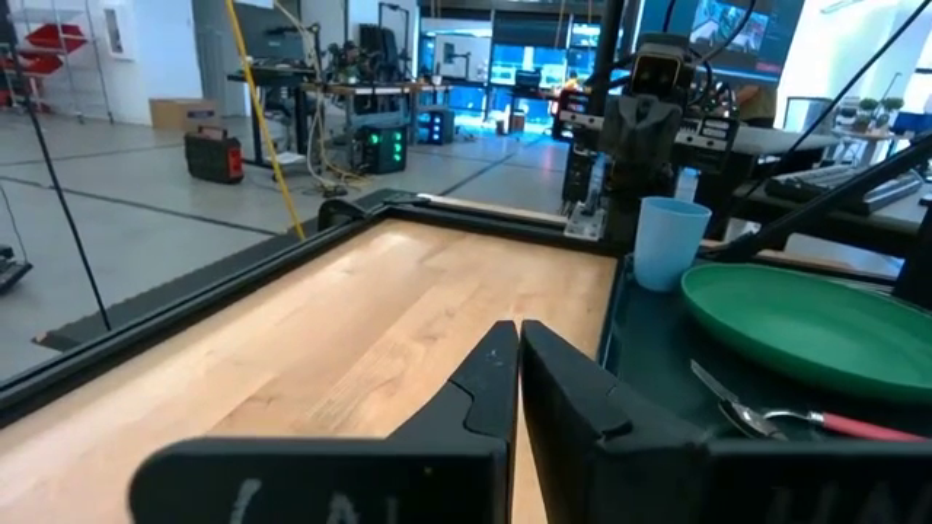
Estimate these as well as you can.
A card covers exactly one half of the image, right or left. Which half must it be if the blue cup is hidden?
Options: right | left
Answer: right
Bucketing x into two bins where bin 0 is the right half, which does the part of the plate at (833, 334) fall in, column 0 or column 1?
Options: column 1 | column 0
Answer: column 0
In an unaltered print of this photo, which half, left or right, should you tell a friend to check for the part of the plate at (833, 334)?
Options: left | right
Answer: right
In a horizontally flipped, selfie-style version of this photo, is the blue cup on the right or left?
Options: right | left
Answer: left
